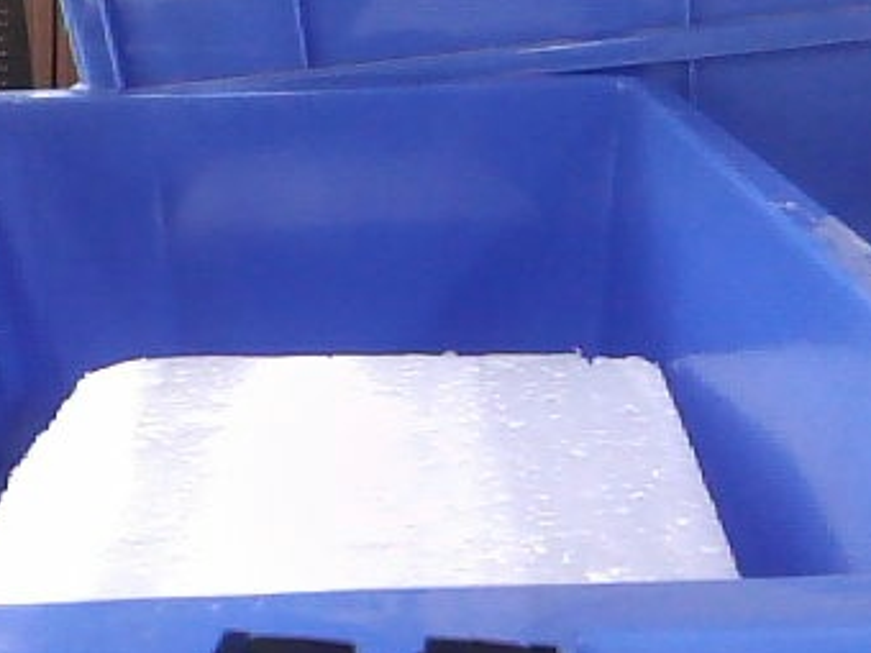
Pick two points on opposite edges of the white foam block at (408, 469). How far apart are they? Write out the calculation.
Real size ≈ 25.0 cm
Edge pixels: (7, 484), (695, 459)
Size in the image = √((695 - 7)² + (484 - 459)²) = 688 px
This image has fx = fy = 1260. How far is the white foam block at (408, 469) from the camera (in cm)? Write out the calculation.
Depth = focal length × real size / size in the image = 1260 × 25.0 / 688 = 45.8 cm
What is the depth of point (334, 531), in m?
0.406
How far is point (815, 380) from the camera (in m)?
0.353
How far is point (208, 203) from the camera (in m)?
0.624
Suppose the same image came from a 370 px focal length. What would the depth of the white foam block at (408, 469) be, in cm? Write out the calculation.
Depth = focal length × real size / size in the image = 370 × 25.0 / 688 = 13.4 cm
